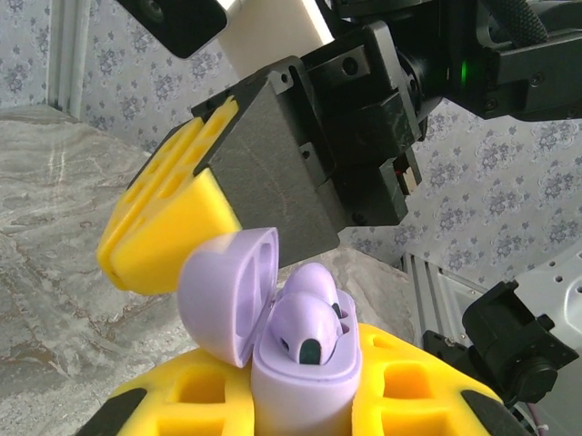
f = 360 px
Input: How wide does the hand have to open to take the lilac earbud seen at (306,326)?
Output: roughly 1.1 centimetres
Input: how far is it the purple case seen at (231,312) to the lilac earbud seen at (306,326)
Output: Around 1.3 centimetres, point to point.
